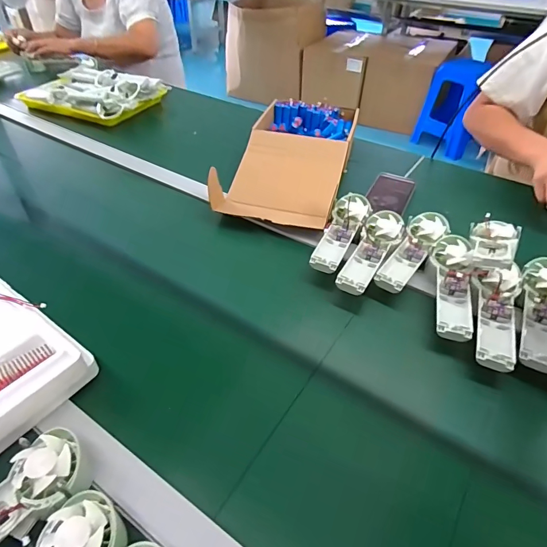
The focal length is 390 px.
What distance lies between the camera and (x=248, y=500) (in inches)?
18.64

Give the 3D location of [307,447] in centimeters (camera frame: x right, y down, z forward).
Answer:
(4.5, 22.7, 50.3)

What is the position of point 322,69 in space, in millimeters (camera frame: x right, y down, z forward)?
(305, -1277, 2467)

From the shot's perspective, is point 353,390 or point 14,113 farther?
point 14,113

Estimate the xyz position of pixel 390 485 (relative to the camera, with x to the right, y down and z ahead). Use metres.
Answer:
(0.144, 0.261, 0.472)

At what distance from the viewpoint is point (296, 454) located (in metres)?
0.50

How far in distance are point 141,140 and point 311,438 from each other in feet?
3.20

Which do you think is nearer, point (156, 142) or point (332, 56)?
point (156, 142)

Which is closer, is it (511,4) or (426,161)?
(426,161)

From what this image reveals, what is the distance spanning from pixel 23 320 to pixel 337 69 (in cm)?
249.0

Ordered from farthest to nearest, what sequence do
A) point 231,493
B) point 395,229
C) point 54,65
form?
point 54,65 > point 395,229 > point 231,493

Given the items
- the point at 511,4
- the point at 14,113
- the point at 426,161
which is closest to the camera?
the point at 426,161

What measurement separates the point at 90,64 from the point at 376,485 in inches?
52.90

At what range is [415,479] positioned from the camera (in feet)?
1.53

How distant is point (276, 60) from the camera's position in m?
2.59

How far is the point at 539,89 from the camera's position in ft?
2.41

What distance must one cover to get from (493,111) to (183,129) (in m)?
0.82

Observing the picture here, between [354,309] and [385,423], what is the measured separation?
0.505 ft

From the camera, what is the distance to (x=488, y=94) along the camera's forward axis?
792 mm

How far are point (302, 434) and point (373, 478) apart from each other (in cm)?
10.2

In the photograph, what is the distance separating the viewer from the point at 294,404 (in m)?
0.52

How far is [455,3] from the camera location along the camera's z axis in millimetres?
2235

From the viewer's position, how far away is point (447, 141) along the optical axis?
2.23 m
